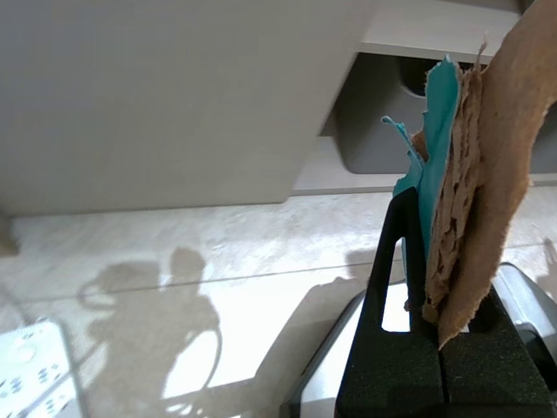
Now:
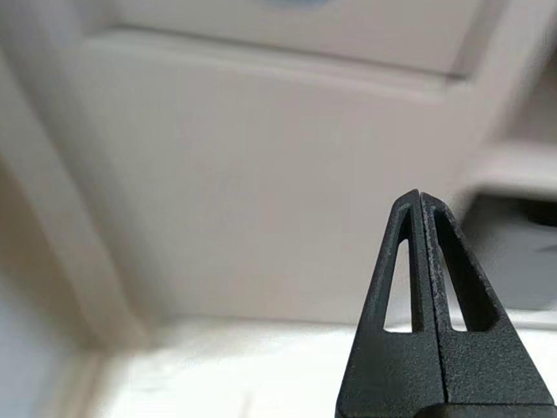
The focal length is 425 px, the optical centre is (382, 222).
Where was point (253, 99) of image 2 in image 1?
out of view
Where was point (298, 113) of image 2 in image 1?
out of view
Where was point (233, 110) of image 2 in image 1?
out of view
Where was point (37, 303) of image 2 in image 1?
out of view
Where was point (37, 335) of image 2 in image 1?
out of view
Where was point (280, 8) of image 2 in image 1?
out of view
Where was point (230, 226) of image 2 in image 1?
[37, 116]
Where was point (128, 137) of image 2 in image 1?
out of view
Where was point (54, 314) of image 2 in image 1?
out of view
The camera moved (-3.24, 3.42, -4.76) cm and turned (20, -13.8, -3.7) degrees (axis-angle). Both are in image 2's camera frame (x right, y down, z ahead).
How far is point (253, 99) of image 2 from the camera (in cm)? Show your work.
Match in image 1: out of view, so can't triangulate
Depth by eye ≈ 40.0 cm
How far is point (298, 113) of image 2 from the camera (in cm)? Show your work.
Match in image 1: out of view, so can't triangulate
Depth by eye ≈ 41.3 cm
